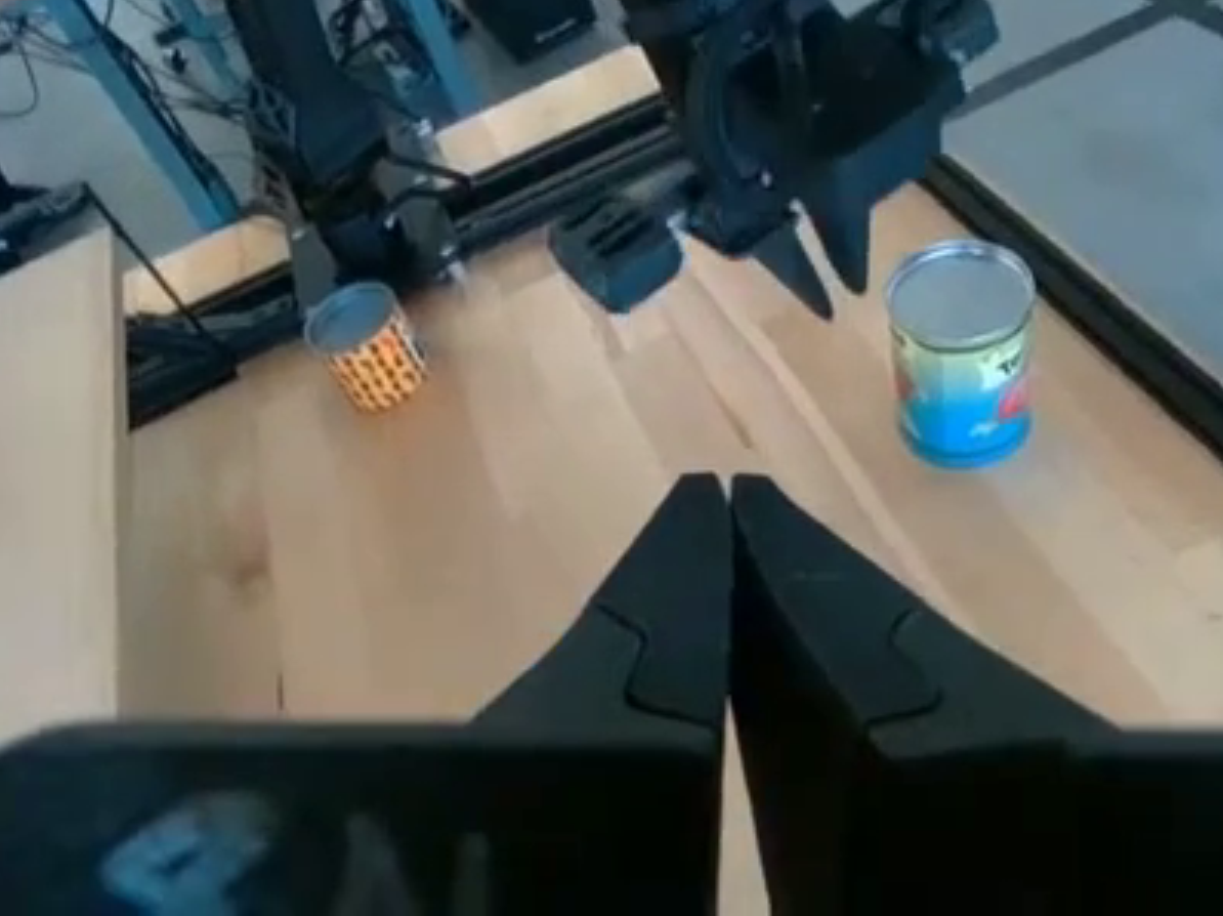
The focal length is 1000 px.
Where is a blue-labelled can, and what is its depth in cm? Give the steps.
Pixel: (960, 296)
Edges: (960, 241), (960, 465)
Span in pixels = 465 - 241 = 224 px
Real span: about 11.3 cm
Distance from the camera = focal length * real span / span in pixels = 1000 * 11.3 / 224 = 50.4 cm
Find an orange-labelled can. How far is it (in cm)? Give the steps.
Pixel: (361, 336)
Edges: (332, 296), (410, 396)
Span in pixels = sqrt((410 - 332)^2 + (396 - 296)^2) = 127 px
Real span: about 8.4 cm
Distance from the camera = focal length * real span / span in pixels = 1000 * 8.4 / 127 = 66.1 cm
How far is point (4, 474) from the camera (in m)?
0.487
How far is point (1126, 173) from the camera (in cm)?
183.2
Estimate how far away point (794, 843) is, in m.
0.082
